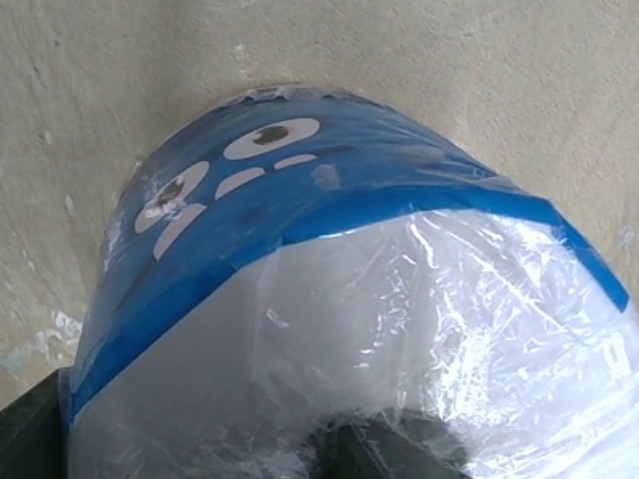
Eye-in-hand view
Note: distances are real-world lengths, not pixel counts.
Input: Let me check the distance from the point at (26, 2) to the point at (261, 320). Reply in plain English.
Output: roughly 12.3 cm
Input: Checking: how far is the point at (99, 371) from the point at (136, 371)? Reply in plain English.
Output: ~0.6 cm
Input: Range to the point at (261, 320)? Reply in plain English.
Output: It's 10.4 cm away.
